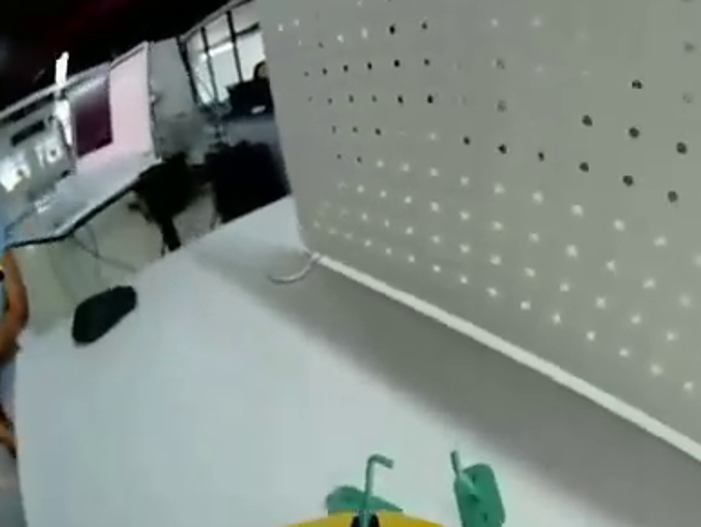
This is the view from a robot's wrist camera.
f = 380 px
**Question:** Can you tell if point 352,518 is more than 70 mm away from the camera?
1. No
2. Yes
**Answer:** 2

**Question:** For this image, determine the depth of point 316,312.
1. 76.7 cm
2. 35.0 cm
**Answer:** 2

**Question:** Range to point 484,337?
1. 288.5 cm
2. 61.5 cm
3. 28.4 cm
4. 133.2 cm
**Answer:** 3

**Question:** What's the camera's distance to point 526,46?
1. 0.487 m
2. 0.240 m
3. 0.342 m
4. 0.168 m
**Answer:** 4

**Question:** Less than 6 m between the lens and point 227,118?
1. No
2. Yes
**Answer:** 2

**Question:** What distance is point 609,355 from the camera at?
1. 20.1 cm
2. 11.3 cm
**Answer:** 1

